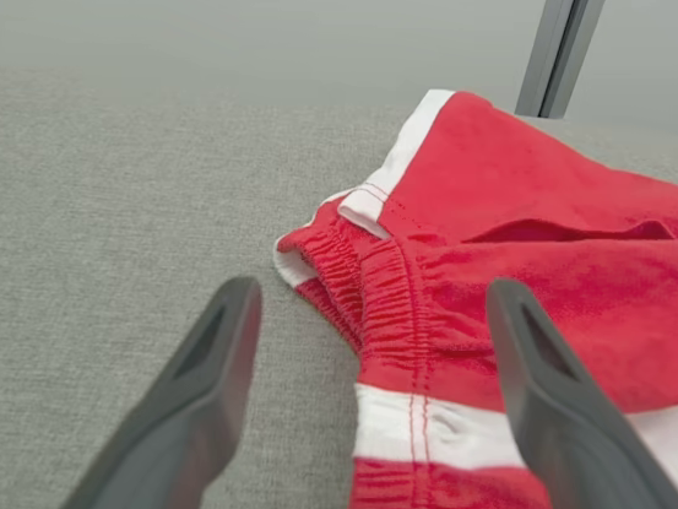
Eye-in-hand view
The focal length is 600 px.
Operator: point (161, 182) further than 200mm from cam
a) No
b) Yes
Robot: b)
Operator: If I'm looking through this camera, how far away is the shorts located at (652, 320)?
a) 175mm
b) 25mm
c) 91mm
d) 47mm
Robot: a)
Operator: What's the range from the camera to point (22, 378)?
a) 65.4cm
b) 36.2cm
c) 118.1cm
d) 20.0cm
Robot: d)
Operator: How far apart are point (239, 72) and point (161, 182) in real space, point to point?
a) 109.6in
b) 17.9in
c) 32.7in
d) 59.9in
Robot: b)
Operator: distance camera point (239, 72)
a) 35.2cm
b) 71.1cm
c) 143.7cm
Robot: b)
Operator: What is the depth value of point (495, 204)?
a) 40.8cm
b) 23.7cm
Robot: b)
